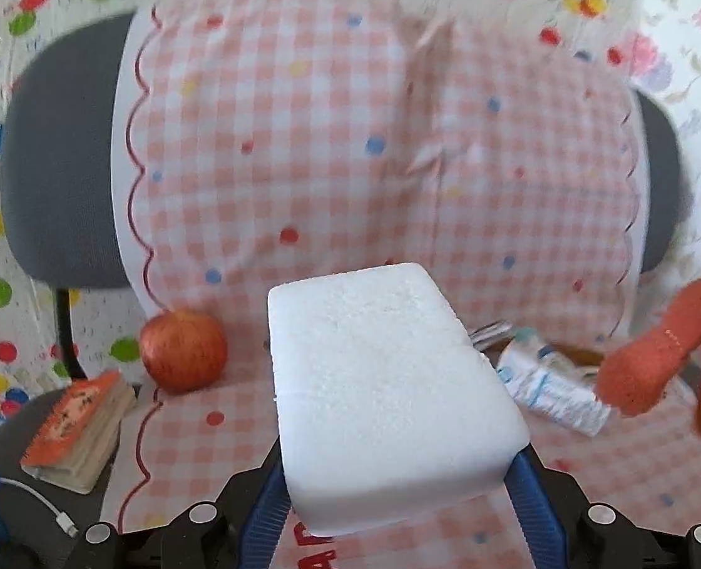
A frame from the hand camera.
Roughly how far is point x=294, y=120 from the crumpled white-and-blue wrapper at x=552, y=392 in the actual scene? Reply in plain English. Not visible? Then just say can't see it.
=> Around 30 cm.
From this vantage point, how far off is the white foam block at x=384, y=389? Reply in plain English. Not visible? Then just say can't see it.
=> About 11 cm.
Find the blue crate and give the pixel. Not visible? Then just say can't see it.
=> can't see it
